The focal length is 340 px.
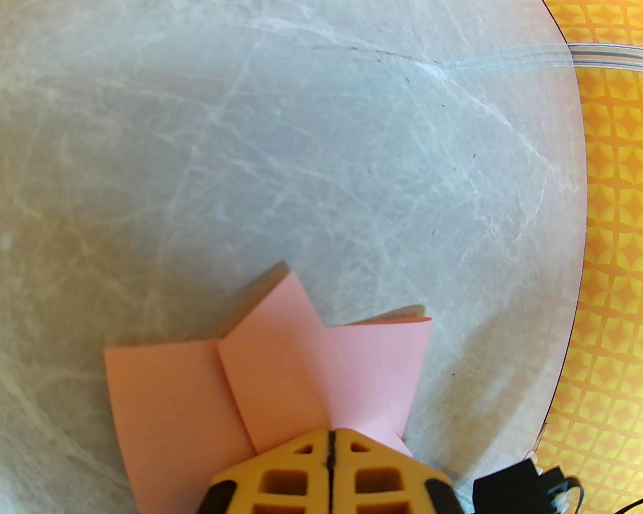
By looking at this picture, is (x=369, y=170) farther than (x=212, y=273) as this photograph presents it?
Yes

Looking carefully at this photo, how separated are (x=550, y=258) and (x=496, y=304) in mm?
120

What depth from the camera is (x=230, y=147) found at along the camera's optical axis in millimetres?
62

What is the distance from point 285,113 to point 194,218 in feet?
0.098

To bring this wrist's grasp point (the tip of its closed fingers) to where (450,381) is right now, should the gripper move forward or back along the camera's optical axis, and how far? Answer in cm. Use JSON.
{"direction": "forward", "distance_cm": 4.6}

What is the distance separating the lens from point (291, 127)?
6.9cm

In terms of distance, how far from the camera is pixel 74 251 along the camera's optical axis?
0.046 meters

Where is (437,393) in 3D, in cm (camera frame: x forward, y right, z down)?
(13.1, 5.0, 5.3)

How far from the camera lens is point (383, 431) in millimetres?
110

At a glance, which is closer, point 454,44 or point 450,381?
point 454,44

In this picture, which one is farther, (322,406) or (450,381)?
(450,381)

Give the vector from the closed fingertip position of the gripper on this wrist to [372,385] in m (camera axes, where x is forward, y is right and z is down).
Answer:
(0.009, 0.022, -0.010)

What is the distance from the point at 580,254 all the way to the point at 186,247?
1.587 ft

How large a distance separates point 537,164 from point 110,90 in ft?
0.744

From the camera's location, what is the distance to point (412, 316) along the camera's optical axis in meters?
0.108

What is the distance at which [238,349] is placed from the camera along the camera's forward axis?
7.0 centimetres

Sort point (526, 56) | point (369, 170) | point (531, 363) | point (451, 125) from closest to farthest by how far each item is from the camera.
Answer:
1. point (369, 170)
2. point (451, 125)
3. point (526, 56)
4. point (531, 363)

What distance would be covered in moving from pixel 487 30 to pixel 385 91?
10.8cm

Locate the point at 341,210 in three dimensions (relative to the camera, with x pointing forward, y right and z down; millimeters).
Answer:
(82, 5, -14)

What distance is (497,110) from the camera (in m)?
0.131

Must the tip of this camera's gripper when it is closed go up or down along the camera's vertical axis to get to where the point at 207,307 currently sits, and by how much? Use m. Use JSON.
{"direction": "up", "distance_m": 0.038}

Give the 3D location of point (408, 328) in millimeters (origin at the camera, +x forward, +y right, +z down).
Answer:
(106, 29, 19)

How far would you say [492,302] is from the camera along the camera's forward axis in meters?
0.151

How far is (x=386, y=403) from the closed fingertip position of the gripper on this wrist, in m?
0.032

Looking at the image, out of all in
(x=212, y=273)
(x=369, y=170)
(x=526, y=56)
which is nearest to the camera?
(x=212, y=273)

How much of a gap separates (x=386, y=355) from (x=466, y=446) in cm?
13.8

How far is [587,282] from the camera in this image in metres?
0.444
